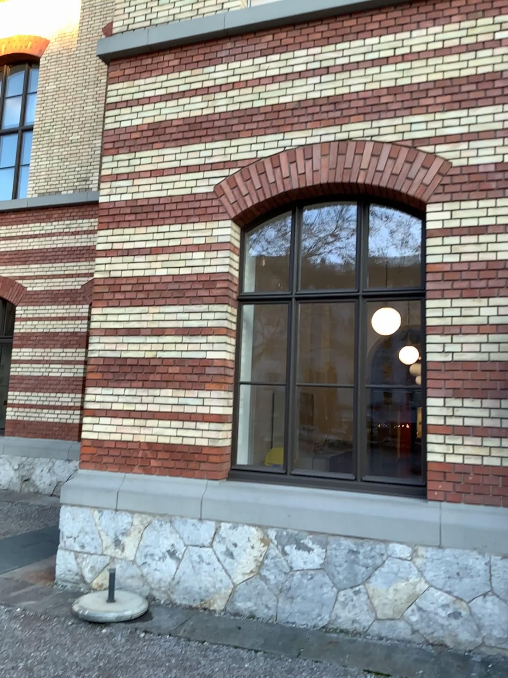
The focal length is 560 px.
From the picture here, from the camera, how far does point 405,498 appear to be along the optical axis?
4285 millimetres

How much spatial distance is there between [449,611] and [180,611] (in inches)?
78.6

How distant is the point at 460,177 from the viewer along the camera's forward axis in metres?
4.50

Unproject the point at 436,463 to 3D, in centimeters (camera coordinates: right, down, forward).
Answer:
(140, 100, 427)

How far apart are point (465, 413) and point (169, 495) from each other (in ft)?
8.34

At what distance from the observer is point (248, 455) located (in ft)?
16.4

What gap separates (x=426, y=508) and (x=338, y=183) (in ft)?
9.01

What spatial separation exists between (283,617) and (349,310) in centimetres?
254

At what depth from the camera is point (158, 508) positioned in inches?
192

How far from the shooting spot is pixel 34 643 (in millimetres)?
3721

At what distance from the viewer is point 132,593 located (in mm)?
4543

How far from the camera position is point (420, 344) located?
179 inches

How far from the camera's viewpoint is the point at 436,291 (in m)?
4.50

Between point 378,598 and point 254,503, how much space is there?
3.85 feet

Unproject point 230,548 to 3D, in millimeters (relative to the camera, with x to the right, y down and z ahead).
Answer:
(-186, 1773, 4590)

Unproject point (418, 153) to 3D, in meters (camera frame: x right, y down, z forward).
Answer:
(1.37, -1.48, 4.66)

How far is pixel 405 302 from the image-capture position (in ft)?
15.5

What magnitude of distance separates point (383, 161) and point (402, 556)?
3159 millimetres
